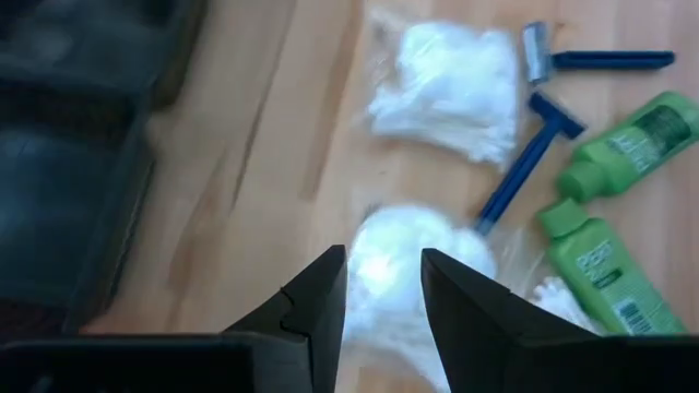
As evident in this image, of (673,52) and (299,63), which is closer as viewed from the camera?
(299,63)

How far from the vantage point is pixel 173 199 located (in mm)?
191

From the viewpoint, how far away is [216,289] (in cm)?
18.4

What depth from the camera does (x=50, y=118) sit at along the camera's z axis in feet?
0.58

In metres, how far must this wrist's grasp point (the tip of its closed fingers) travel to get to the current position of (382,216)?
0.08

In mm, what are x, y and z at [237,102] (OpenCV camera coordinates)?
(-68, -58, 208)

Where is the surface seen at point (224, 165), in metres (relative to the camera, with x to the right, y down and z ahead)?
(-0.072, -0.020, 0.198)

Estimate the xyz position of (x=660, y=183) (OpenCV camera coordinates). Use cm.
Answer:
(20.0, -1.1, 22.7)

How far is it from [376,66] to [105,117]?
15.4cm

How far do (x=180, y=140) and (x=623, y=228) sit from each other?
0.27m

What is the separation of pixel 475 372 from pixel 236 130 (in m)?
0.18

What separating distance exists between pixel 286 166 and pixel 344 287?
123 millimetres

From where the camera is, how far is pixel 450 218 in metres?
0.20

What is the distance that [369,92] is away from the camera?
220 mm

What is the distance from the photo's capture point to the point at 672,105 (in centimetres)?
20.5

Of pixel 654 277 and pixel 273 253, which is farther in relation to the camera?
pixel 654 277

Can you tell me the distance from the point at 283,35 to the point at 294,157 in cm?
8.2

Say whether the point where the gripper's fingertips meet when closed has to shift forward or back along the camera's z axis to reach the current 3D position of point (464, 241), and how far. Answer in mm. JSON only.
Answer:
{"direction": "forward", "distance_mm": 73}

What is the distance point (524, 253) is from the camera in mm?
204

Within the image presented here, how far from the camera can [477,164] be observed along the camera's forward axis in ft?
0.70

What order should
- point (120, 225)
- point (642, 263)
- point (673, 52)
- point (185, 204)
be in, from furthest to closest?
1. point (673, 52)
2. point (642, 263)
3. point (185, 204)
4. point (120, 225)

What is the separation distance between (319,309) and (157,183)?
16.3cm

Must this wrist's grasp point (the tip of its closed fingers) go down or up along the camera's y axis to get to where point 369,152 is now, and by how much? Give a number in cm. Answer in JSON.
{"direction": "up", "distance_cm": 4.8}

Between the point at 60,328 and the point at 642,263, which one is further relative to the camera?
the point at 642,263

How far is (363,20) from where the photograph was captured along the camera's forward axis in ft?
0.77

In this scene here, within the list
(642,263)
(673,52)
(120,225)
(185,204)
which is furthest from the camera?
(673,52)

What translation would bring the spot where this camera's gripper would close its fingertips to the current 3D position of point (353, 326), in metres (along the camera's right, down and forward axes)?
(-0.010, 0.041, 0.058)
